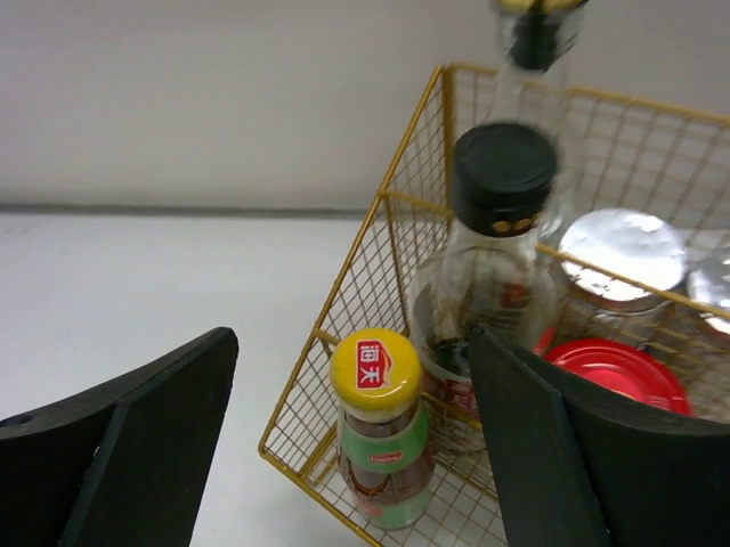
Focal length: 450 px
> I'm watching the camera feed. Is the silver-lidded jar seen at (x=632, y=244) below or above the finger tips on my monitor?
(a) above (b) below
(a) above
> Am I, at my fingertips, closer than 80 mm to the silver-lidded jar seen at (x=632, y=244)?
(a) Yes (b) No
(b) No
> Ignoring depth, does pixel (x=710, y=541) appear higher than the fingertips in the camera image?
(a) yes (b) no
(b) no
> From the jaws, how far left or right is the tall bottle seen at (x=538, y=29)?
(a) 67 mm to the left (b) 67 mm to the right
(b) 67 mm to the right
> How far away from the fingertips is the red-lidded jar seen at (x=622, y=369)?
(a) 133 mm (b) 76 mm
(a) 133 mm
